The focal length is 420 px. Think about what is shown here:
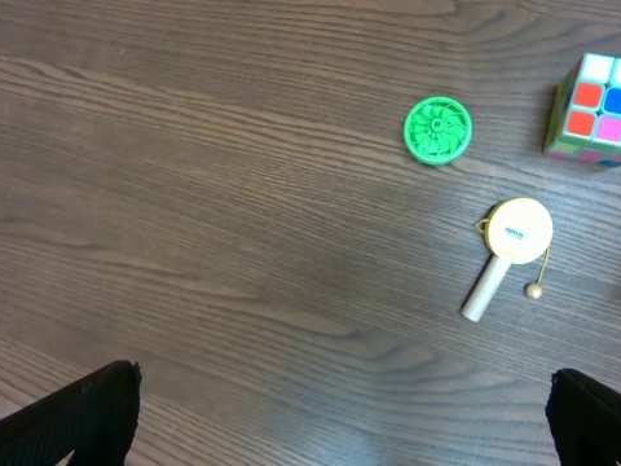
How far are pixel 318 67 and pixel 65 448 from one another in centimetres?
34.8

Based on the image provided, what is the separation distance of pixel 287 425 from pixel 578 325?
25.3cm

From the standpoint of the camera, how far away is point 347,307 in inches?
13.99

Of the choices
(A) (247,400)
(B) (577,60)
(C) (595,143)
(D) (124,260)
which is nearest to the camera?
(C) (595,143)

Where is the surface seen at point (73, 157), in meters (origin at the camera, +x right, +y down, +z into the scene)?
(-0.236, -0.076, 0.440)

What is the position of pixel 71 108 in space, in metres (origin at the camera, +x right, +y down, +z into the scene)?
(-0.238, -0.125, 0.442)

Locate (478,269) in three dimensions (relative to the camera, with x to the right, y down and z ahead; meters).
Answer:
(0.134, 0.030, 0.325)

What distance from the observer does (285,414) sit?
0.369 m

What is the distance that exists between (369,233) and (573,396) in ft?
0.894

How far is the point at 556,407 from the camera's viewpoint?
0.088 metres

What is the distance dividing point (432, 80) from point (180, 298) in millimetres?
296

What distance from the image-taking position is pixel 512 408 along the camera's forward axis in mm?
315

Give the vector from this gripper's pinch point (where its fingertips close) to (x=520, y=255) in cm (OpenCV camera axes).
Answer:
(15.1, -1.7, 20.8)

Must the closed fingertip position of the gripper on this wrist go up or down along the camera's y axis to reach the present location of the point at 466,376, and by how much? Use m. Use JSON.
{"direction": "down", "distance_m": 0.081}

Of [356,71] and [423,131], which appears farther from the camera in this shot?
[356,71]

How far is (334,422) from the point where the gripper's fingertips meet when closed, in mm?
291

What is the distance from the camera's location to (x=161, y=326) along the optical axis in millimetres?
407

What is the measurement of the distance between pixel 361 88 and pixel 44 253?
0.355 meters

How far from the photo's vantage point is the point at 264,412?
1.231 ft

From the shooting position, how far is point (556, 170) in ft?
1.019

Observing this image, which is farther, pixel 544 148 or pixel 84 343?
pixel 84 343

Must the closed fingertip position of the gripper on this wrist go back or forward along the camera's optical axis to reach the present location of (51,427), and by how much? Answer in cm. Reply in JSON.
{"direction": "back", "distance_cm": 2.3}

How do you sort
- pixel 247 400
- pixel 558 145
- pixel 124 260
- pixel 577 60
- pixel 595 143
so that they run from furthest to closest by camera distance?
pixel 124 260 > pixel 247 400 > pixel 577 60 > pixel 558 145 > pixel 595 143

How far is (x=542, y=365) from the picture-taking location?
12.20 inches

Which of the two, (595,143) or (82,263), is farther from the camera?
(82,263)

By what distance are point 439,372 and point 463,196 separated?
144 mm

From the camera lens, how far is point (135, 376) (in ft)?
0.318
